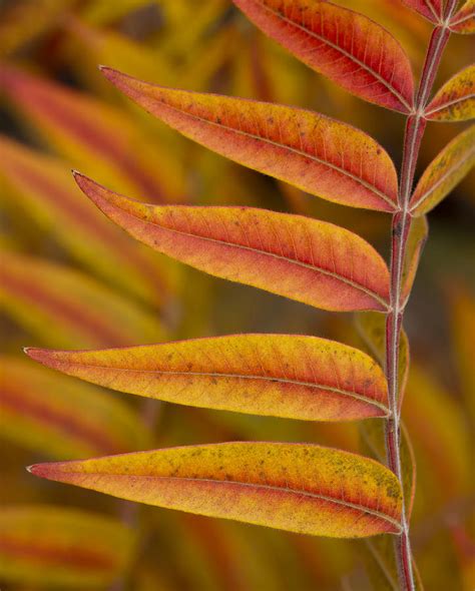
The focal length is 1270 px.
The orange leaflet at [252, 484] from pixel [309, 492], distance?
10 mm.
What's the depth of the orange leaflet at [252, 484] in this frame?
217 mm.
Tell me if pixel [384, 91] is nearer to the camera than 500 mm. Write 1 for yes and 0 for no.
1
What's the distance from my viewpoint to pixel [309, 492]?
219 mm.
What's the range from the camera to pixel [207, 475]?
216 mm.
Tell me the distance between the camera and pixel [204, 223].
217 mm.
